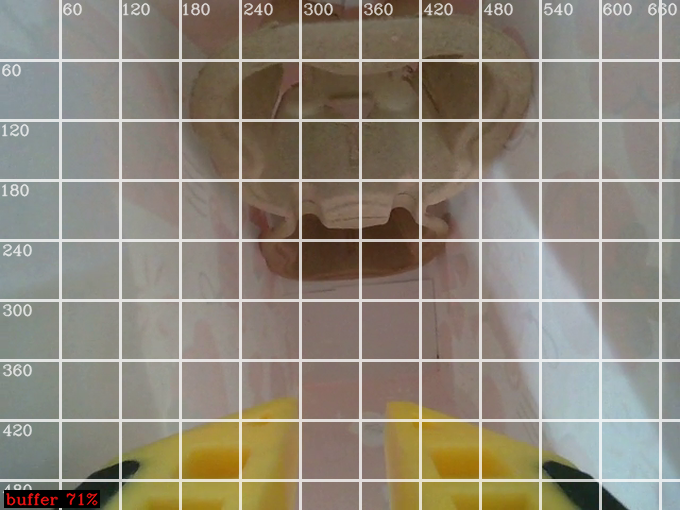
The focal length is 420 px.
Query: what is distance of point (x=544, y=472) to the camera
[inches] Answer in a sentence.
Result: I'd estimate 2.4 in.
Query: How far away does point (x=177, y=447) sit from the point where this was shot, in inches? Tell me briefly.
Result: 2.7 in, roughly.
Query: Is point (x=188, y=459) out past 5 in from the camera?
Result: nope
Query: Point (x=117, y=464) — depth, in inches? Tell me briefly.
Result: Estimated at 2.5 in.
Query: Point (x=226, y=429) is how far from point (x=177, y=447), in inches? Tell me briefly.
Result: ~0.3 in
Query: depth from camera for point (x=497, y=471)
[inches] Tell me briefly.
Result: 2.6 in.
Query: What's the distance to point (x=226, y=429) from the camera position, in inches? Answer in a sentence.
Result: That's 2.9 in.
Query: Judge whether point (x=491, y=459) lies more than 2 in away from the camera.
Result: yep
